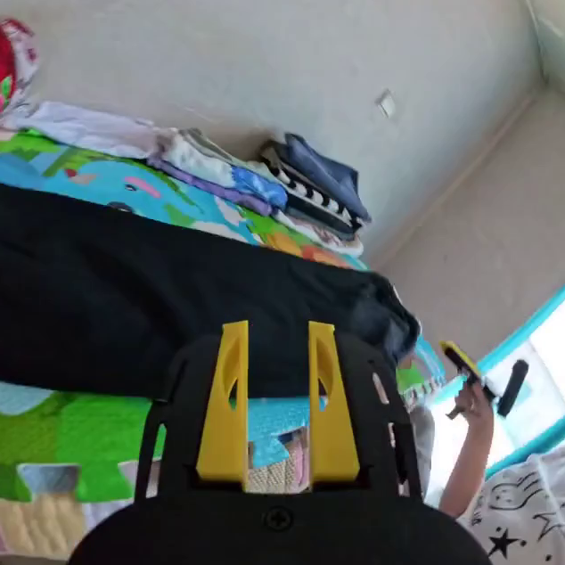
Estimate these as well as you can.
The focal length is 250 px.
What's the distance to the spot at pixel 233,516 from the camera position, in millimeters? Roughly is fine. 38 mm
What's the distance to the spot at pixel 485,205 from the camera position, in millimeters? Roughly is fine. 1417 mm
What's the distance to the spot at pixel 371,421 from the camera position, in millimeters? Roughly is fine. 68 mm
What's the distance to the spot at pixel 422,239 from the camera position, in millimeters? Roughly is fine. 1747 mm
